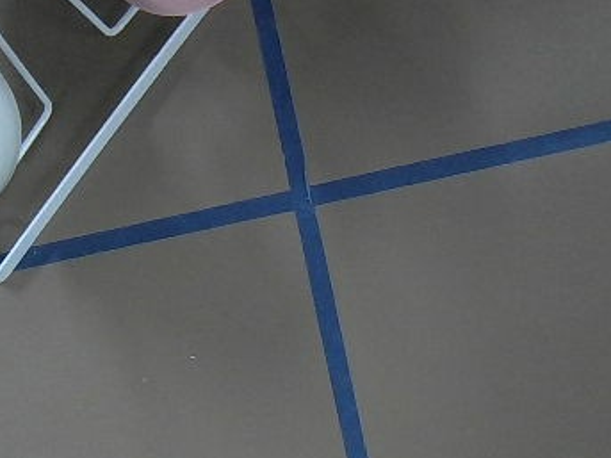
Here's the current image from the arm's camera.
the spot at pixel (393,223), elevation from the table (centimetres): 0.0
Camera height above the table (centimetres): 39.5
